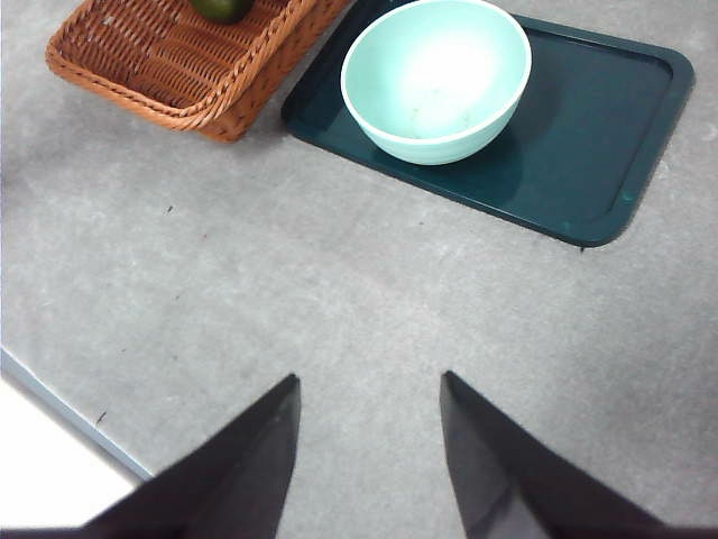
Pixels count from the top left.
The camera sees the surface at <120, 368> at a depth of 34.8 centimeters.
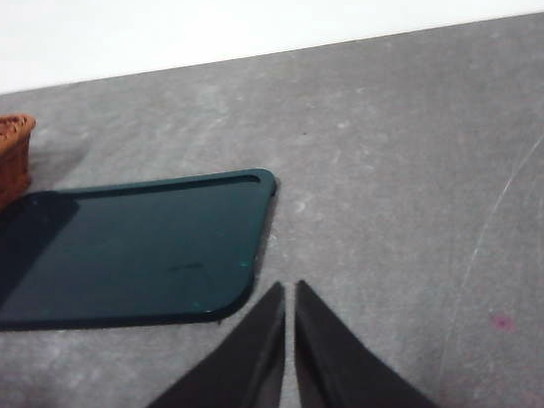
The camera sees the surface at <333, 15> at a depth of 65.9 centimeters.
